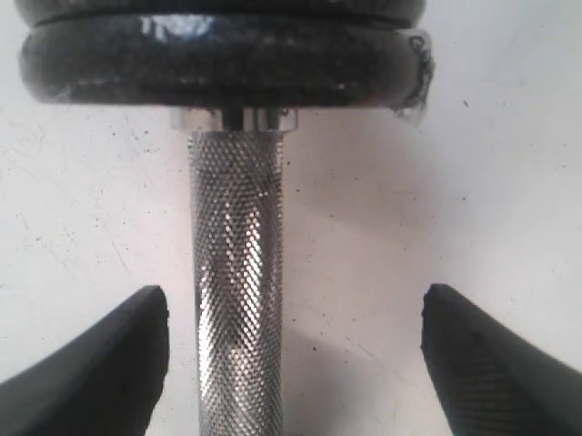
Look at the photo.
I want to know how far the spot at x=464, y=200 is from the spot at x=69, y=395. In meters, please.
0.138

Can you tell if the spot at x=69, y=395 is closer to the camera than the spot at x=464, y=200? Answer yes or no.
yes

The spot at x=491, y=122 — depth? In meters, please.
0.158

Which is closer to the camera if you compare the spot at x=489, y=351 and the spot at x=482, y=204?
spot at x=489, y=351

